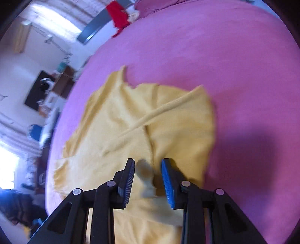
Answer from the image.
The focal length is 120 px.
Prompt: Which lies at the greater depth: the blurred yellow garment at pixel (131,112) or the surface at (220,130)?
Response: the blurred yellow garment at pixel (131,112)

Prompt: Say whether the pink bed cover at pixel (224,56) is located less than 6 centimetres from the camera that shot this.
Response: no

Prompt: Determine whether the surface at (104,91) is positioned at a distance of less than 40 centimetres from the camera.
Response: yes

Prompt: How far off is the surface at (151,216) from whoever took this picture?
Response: ~10.9 centimetres

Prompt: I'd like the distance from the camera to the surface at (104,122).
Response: ~22.1 centimetres

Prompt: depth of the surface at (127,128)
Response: ~17.1 centimetres

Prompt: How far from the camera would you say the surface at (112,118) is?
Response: ~20.8 centimetres

